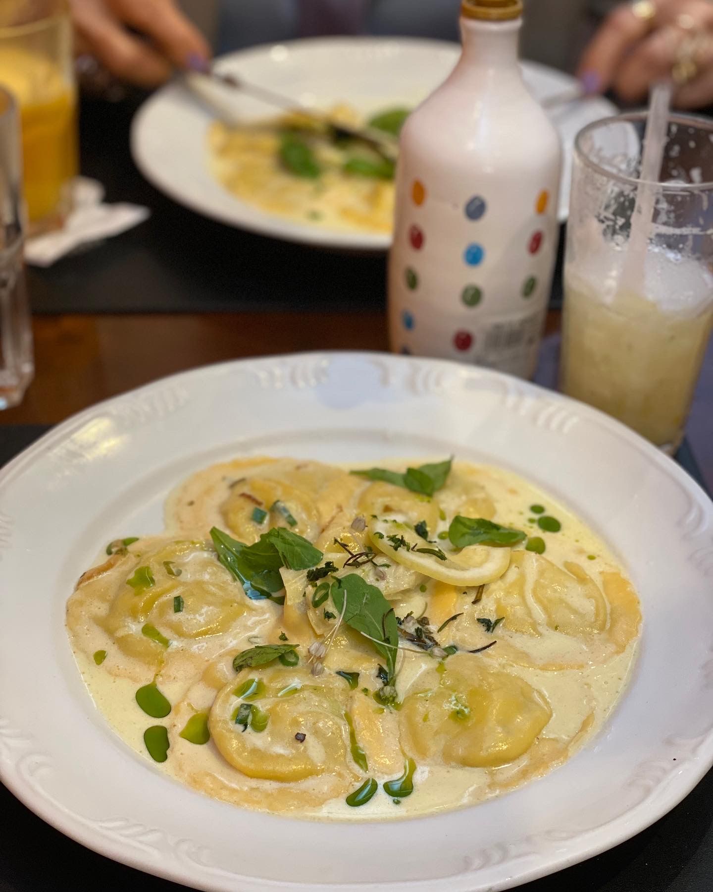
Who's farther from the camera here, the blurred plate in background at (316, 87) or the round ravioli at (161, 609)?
The blurred plate in background.
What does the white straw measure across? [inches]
Approx. 0.3in.
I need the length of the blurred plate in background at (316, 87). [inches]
Approx. 11.5in.
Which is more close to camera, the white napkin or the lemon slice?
The lemon slice.
